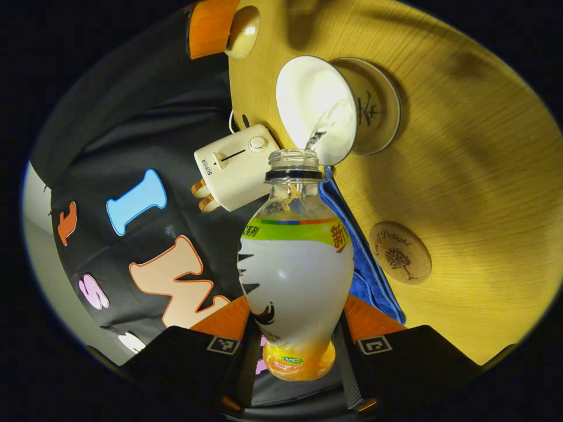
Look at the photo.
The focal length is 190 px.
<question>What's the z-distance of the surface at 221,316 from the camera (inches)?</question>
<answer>3.5in.</answer>
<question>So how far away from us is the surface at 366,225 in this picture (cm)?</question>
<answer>23.1cm.</answer>
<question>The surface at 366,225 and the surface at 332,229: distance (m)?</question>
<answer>0.174m.</answer>
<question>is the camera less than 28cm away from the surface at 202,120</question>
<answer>No.</answer>
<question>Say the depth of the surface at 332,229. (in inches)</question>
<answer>3.2in.</answer>
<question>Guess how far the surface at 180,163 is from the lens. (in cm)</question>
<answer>59.9cm.</answer>
